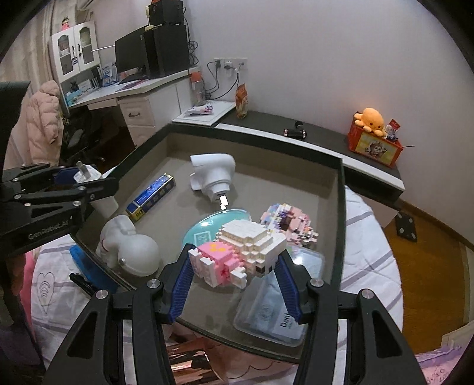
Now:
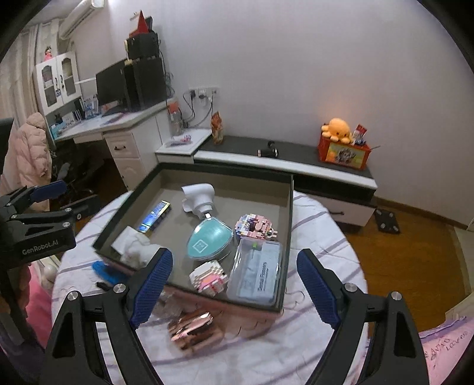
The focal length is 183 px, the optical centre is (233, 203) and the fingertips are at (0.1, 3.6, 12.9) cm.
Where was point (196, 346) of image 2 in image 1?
out of view
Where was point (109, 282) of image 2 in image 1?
[84, 275]
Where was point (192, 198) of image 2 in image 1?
[203, 172]
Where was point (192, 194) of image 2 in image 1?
[203, 166]
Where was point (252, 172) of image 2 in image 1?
[286, 146]
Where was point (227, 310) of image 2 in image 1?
[233, 346]
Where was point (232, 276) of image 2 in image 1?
[245, 297]
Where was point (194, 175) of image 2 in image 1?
[211, 143]
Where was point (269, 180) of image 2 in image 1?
[307, 160]
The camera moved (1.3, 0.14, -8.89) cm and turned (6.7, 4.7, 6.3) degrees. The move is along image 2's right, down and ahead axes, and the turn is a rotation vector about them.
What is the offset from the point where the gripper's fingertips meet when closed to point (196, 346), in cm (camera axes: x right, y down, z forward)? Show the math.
Match in image 1: out of view, so can't triangulate
Depth by eye ≈ 15.2 cm
Right of the camera ≈ -4.0 cm
Down from the camera ≈ 15.8 cm
From the fingertips = (right, down, depth) - fingertips = (-4.0, 15.8, 15.2) - (0.1, 3.6, 12.9) = (-4.1, 12.2, 2.3) cm
Is that point where the fingertips would close? no
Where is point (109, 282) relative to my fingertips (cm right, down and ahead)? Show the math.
Match in image 1: (84, 275)
Lens distortion: too large to triangulate
Depth by eye ≈ 21.5 cm
Right of the camera ≈ -19.2 cm
Down from the camera ≈ 12.2 cm
From the fingertips = (right, down, depth) - fingertips = (-19.2, 12.2, 21.5) - (0.1, 3.6, 12.9) = (-19.3, 8.6, 8.6) cm
Is that point where the fingertips would close? no
